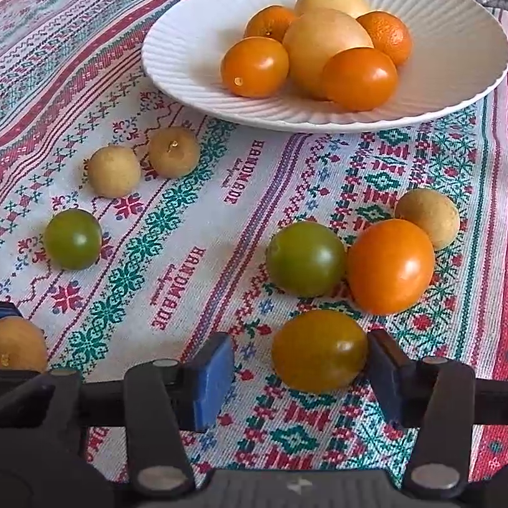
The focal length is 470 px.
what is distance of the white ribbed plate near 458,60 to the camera 24.0cm
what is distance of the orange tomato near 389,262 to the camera 16.2cm
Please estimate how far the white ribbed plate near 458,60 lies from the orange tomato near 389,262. 14.7cm
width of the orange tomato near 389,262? 3.3cm
